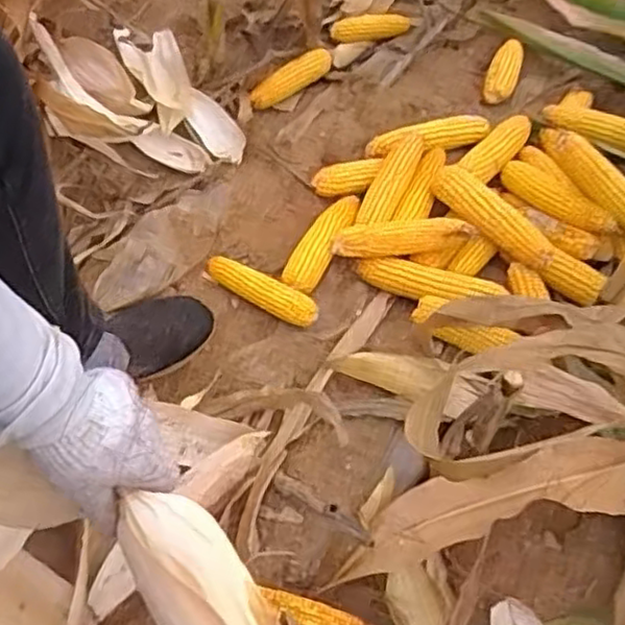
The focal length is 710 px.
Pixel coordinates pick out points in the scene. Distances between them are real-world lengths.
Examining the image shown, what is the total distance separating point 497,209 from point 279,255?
306mm

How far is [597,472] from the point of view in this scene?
2.694 ft

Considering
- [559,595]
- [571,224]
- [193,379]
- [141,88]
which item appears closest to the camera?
[559,595]

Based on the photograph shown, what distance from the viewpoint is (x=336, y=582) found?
0.75 m

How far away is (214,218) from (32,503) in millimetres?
538

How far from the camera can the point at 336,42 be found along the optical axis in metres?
1.30

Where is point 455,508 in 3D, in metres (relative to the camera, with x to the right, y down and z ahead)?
(0.150, 0.211, 0.787)

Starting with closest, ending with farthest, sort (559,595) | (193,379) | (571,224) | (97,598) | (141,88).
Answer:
(97,598)
(559,595)
(193,379)
(571,224)
(141,88)

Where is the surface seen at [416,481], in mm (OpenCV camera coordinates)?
(115, 192, 827)

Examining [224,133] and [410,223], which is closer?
[410,223]

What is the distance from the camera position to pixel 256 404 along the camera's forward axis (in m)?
0.86

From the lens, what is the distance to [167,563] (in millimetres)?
506

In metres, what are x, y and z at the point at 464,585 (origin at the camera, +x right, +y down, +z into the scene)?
(0.158, 0.288, 0.776)

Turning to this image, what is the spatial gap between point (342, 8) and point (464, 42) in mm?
241

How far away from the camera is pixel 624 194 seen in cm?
98.9

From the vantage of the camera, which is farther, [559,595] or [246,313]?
[246,313]

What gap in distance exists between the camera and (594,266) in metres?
1.02

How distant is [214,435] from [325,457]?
133 millimetres

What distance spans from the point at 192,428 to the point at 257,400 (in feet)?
0.29

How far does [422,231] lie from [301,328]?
0.683 ft

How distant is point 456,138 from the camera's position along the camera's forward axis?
110.1 centimetres

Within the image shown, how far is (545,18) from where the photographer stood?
1.29 m

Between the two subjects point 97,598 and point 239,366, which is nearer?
point 97,598
